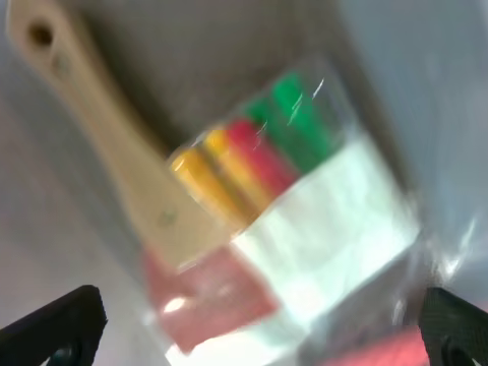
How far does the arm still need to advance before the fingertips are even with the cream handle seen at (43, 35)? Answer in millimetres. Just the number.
69
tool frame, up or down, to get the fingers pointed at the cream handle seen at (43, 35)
up
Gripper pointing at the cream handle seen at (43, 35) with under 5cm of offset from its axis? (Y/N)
N
